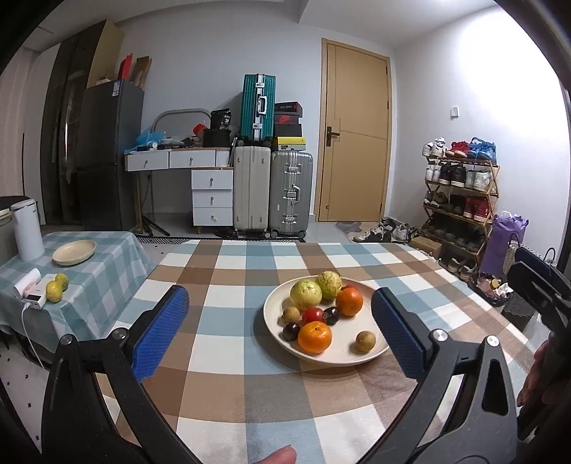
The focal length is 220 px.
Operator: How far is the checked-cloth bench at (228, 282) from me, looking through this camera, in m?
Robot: About 0.515 m from the camera.
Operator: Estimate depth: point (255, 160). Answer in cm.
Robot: I'd say 209.2 cm.
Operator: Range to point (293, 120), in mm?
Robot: Depth: 2287 mm.
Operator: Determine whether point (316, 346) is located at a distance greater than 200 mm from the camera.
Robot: yep
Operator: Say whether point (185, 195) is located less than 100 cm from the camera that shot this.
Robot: nope
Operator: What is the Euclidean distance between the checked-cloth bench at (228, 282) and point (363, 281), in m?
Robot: Approximately 0.352 m.
